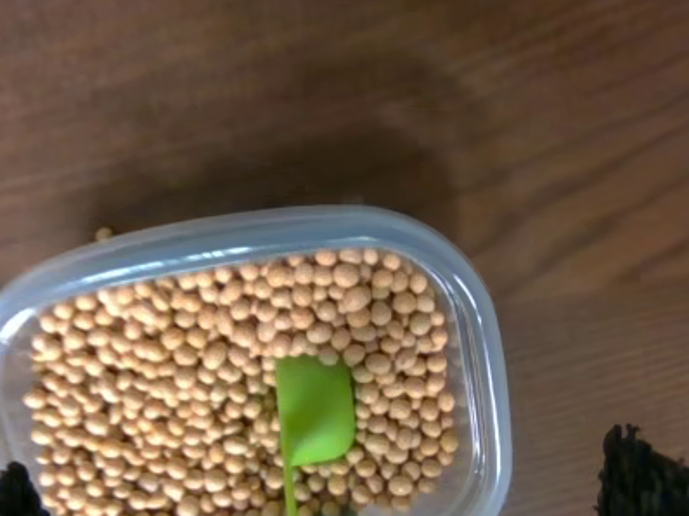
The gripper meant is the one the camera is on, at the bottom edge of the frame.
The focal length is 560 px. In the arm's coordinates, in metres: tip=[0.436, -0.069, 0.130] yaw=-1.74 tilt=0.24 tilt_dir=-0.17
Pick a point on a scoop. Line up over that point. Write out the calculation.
Scoop: at (314, 383)
Spot straight below the gripper: (304, 362)
Gap right in the picture ≈ 0.003 m
Gap up in the picture ≈ -0.007 m
Picture right, in the arm's axes = (cos(yaw), sin(yaw)) = (cos(-1.74), sin(-1.74)) = (-0.168, -0.986)
Picture up, in the arm's axes = (-sin(yaw), cos(yaw)) = (0.986, -0.168)
Move = gap right × picture right + gap up × picture up = 0.003 × (-0.168, -0.986) + (-0.007) × (0.986, -0.168) = (-0.007, -0.002) m
Target = tip + move = (0.436, -0.069) + (-0.007, -0.002) = (0.429, -0.071) m
Length of the move = √((-0.007)² + (-0.002)²) = 0.007 m
Lined up already (within 0.02 m)? 0.007 < 0.02, so yes
